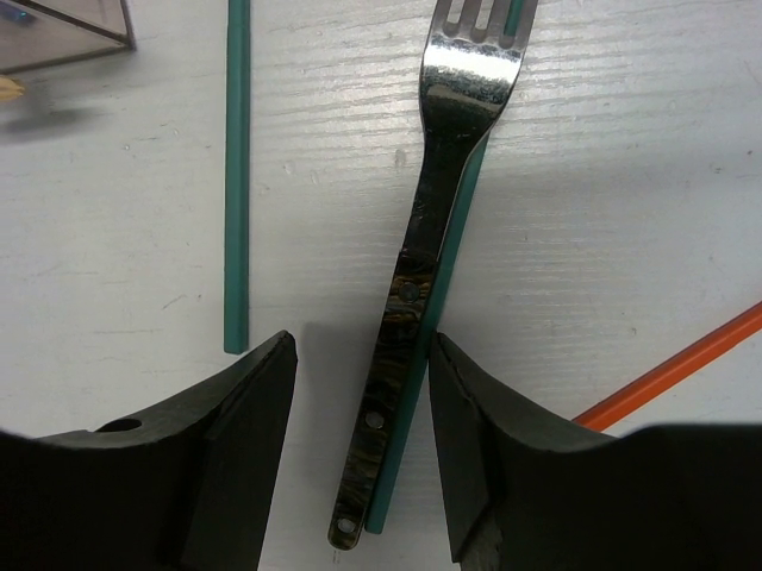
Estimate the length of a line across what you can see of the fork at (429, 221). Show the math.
Actual span ~ 17.8 cm
Edges: (343, 549), (480, 29)
Apparent span = sqrt((480 - 343)**2 + (549 - 29)**2) = 538 px
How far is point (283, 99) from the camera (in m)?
0.142
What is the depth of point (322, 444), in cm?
17.0
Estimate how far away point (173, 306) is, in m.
0.165
